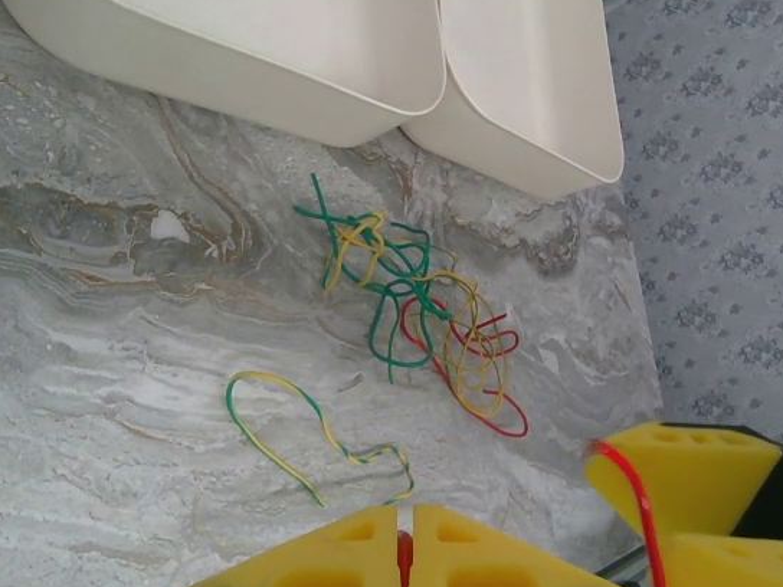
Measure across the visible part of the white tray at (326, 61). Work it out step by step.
Real span: about 22.2 cm
Edge pixels: (72, 64), (444, 64)
Span in pixels = 444 - 72 = 372 px
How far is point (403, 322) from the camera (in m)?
0.416
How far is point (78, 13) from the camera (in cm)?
24.6
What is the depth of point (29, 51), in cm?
28.1
